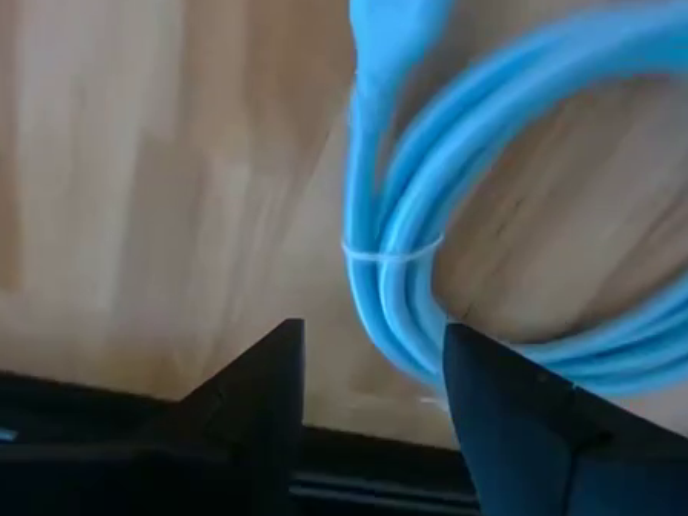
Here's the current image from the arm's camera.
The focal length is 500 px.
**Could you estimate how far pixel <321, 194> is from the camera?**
15.0 cm

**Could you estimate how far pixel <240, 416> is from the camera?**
6.5 cm

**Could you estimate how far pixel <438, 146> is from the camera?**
12.5 cm

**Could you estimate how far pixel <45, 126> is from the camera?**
12.8 cm

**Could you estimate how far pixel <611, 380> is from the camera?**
19.8 cm

